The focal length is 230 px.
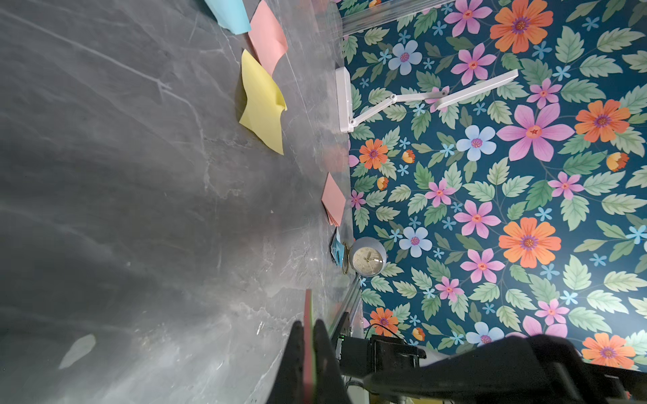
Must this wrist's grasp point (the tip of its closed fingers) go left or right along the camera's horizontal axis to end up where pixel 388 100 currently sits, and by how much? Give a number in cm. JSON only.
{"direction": "right", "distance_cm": 18.0}

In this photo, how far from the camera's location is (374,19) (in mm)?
662

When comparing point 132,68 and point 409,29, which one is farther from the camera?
point 409,29

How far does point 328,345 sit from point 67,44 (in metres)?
0.165

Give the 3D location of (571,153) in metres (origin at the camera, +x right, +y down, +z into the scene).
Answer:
(0.619, -0.113, 0.540)

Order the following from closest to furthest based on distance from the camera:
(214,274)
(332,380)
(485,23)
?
(332,380) < (214,274) < (485,23)

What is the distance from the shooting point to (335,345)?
426mm

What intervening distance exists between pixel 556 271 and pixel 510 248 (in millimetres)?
105

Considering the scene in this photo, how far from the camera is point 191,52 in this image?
165 millimetres

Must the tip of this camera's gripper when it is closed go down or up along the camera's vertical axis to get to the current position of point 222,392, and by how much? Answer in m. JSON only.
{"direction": "down", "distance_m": 0.089}

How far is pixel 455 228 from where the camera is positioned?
642 millimetres

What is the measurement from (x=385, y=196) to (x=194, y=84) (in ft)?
2.063

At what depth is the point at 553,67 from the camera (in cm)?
54.0

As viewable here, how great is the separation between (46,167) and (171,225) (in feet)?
0.201

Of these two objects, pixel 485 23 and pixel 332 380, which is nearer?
pixel 332 380

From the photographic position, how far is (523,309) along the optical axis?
1.958 feet

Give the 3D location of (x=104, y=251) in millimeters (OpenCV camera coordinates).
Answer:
(-103, 22, 112)

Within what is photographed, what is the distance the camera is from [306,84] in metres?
0.378

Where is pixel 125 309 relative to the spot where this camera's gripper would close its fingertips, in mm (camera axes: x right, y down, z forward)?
(-99, 2, 24)

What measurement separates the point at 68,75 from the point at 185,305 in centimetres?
13.1

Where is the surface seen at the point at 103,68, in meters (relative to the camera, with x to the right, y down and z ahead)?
(-0.106, -0.065, 0.115)

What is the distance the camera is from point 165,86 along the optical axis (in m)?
0.146

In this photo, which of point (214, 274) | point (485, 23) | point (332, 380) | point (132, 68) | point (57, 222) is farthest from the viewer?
point (485, 23)

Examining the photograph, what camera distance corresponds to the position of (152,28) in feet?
0.456

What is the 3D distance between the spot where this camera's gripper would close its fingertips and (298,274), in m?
0.225

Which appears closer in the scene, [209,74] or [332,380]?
[332,380]

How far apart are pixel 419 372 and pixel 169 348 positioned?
15.4cm
